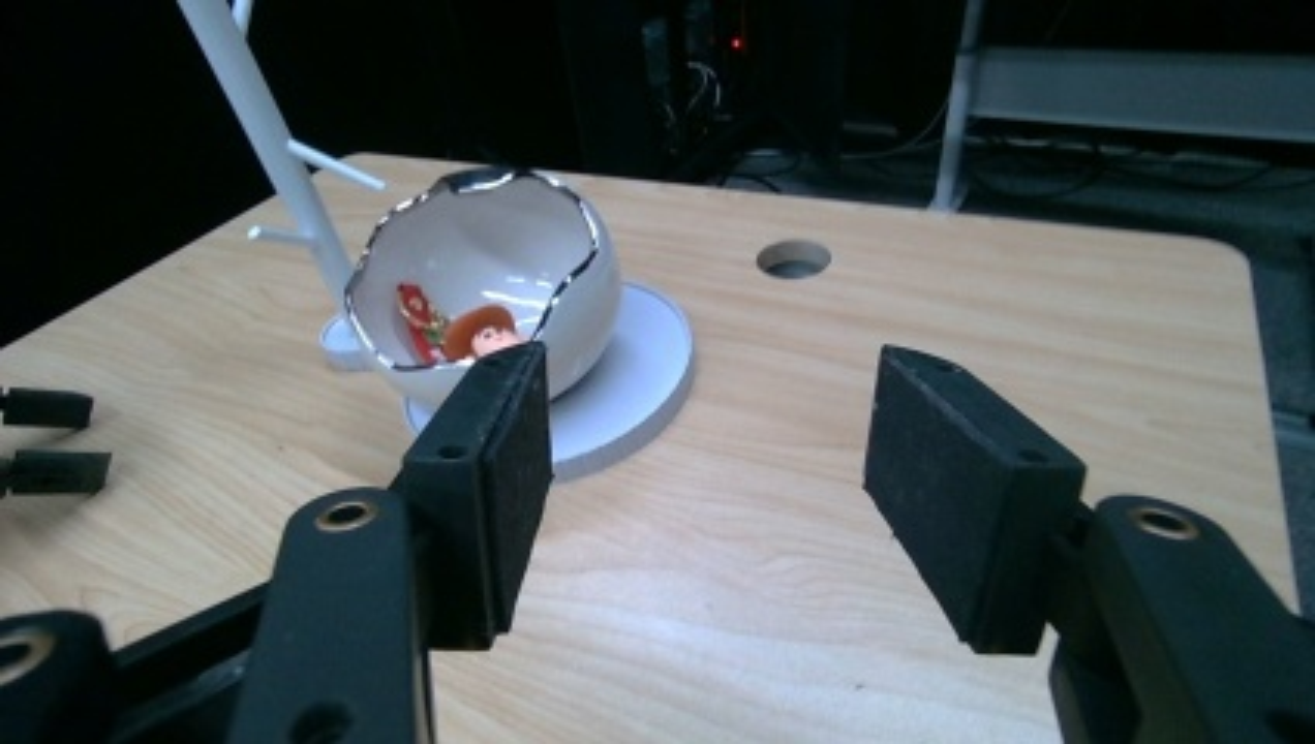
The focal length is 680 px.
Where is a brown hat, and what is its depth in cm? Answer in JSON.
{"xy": [485, 317], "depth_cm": 35.9}
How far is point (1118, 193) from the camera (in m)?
1.620
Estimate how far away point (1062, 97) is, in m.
1.389
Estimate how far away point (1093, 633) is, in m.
0.066
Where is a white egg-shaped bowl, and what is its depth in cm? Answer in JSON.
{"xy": [494, 240], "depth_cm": 38.9}
